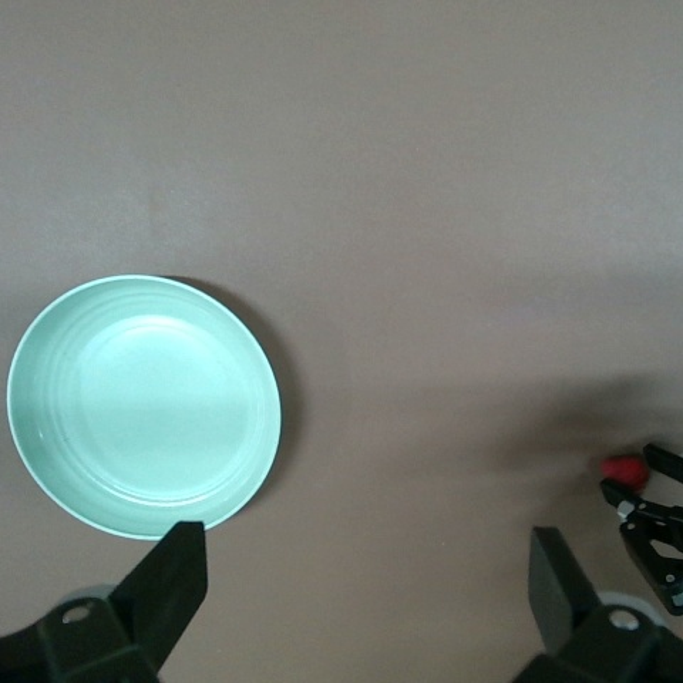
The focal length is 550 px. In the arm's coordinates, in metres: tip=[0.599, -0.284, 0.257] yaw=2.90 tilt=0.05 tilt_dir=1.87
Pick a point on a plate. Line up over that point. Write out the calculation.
Plate: at (43, 429)
Where the gripper would land: (381, 385)
Error right in the picture ≈ -0.255 m
Error up in the picture ≈ -0.025 m
Picture right, in the arm's axes = (cos(yaw), sin(yaw)) = (cos(2.90), sin(2.90)) = (-0.971, 0.239)
Picture up, in the arm's axes = (-sin(yaw), cos(yaw)) = (-0.239, -0.971)
Move = error right × picture right + error up × picture up = -0.255 × (-0.971, 0.239) + (-0.025) × (-0.239, -0.971) = (0.254, -0.037) m
Goal = tip + move = (0.599, -0.284) + (0.254, -0.037) = (0.853, -0.321) m
Length of the move = √(0.254² + (-0.037)²) = 0.257 m
Lined up already (within 0.02 m)? 0.257 ≥ 0.02, so no
